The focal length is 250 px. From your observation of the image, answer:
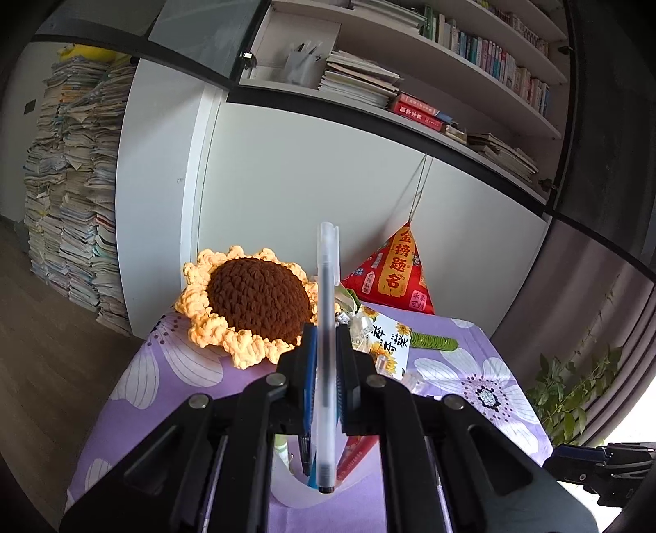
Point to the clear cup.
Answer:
[287, 488]

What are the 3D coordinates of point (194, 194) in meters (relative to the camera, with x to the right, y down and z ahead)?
(-0.326, -0.178, 0.527)

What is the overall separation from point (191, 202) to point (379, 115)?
0.490 m

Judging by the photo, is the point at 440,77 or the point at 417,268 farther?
the point at 440,77

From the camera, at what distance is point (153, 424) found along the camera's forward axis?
15.4 centimetres

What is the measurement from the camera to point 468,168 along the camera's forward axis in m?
0.564

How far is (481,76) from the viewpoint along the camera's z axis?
1.498 feet

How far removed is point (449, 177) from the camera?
55.6 cm

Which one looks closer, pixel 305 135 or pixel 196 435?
pixel 196 435

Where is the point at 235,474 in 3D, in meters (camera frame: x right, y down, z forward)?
(-0.022, 0.047, 0.040)

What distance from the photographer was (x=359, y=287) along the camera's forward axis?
53.4 centimetres

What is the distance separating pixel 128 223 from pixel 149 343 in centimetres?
45.9

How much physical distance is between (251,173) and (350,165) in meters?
0.229

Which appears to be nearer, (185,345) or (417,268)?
(185,345)

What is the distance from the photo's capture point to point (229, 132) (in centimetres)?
48.3

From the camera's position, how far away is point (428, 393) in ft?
0.951

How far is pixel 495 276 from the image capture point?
2.291 feet

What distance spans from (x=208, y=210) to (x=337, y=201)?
0.321m
